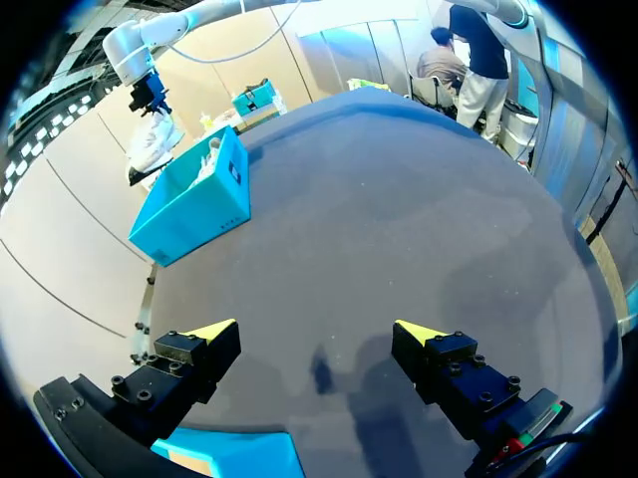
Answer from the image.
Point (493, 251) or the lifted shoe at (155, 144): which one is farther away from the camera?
The lifted shoe at (155, 144).
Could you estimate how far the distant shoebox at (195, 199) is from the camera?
36.4 cm.
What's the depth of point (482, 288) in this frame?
21.9 cm.
